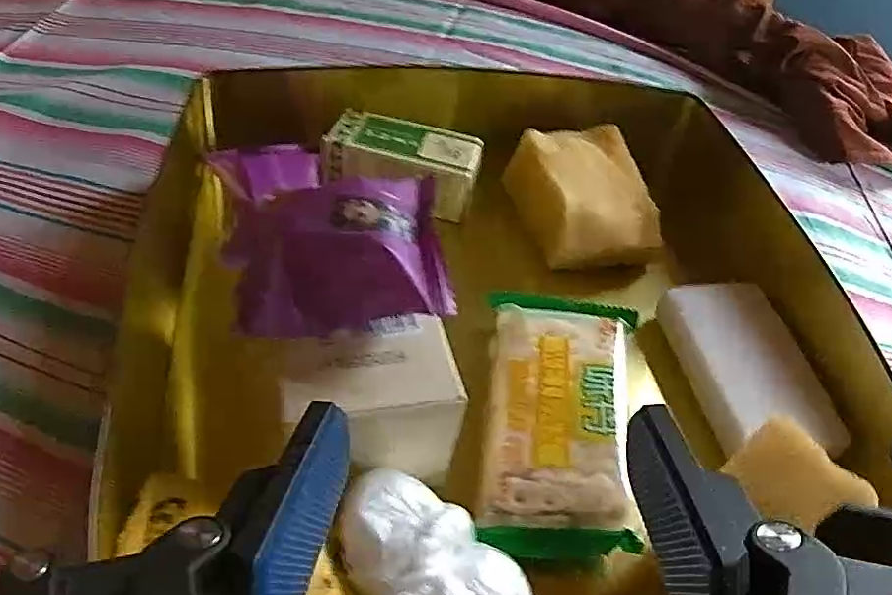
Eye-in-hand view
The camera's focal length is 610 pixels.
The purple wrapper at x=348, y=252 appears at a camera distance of 16 cm.
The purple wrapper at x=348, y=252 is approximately 6 cm in width.
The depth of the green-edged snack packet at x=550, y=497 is 18 cm.
